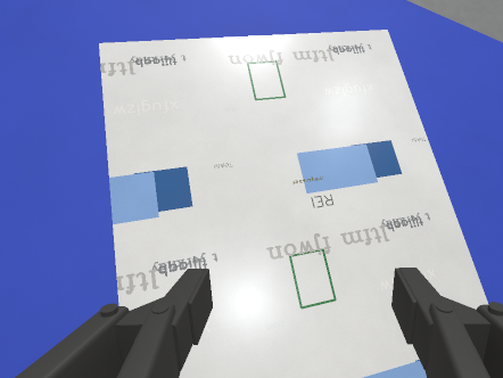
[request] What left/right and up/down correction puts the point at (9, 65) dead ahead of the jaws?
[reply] Left 0.18 metres, up 0.08 metres
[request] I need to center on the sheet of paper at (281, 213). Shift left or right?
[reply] Left
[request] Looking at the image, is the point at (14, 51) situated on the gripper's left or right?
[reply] Left
